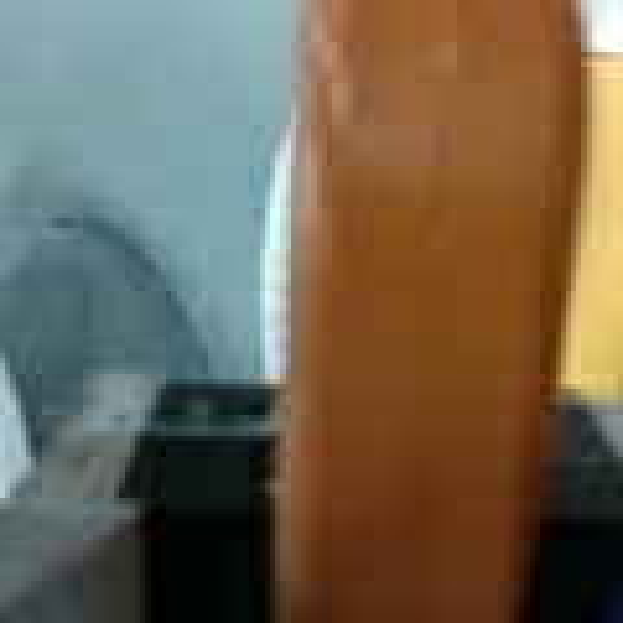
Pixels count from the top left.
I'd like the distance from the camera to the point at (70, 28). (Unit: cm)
Approximately 34.5 centimetres
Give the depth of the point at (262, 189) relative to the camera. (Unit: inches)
Approximately 10.5 inches
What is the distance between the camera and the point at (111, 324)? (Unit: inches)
Approximately 11.9 inches
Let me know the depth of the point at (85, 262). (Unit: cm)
Approximately 32.5 centimetres
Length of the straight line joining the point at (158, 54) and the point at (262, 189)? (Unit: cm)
Approximately 7.8 centimetres
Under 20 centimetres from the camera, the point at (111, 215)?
No
